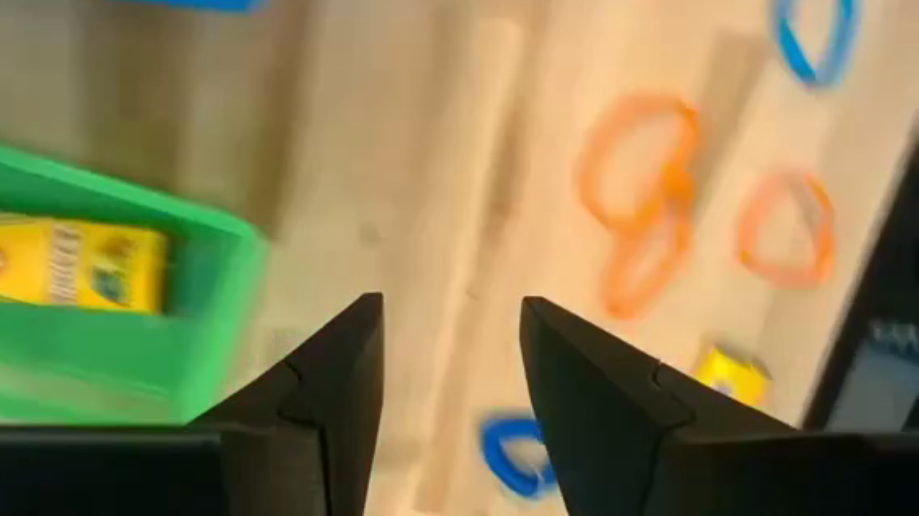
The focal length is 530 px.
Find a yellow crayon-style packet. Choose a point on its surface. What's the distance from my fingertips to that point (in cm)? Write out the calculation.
Where the fingertips would meet: pixel (453, 327), depth ≈ 11.0 cm
Yellow crayon-style packet: pixel (4, 256), depth ≈ 19.5 cm
Ahead = object depth - fingertip depth = 19.5 - 11.0 = 8.5 cm
Right of the fingertips ≈ -16.0 cm
Down from the fingertips ≈ -1.1 cm
Distance = sqrt(ahead^2 + right^2 + down^2) = sqrt(8.5^2 + (-16.0)^2 + (-1.1)^2) = 18.2 cm
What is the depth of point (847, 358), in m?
0.308
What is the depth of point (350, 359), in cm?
7.6
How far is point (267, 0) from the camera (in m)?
0.207
